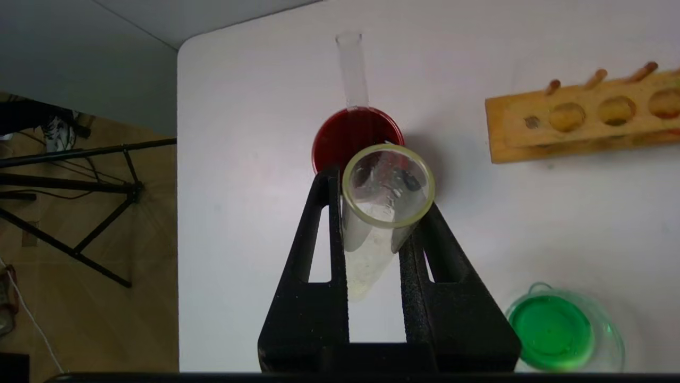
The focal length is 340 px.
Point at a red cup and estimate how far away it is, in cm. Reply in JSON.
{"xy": [343, 137], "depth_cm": 33.8}
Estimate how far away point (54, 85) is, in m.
0.631
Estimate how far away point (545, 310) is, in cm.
31.5
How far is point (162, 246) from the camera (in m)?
1.458
